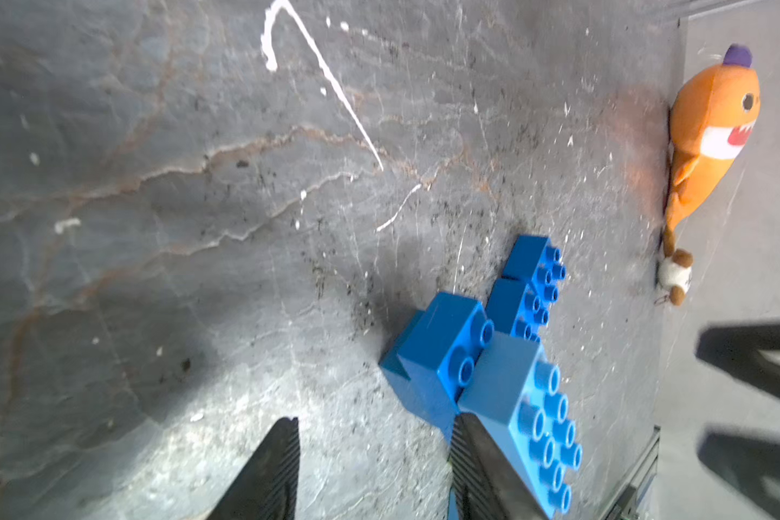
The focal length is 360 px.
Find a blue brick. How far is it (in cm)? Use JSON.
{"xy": [447, 340], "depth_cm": 13.2}
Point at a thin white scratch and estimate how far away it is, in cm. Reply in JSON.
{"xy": [280, 4], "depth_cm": 11.4}
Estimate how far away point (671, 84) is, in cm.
54.9
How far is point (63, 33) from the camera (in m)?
0.080
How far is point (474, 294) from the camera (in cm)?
20.1
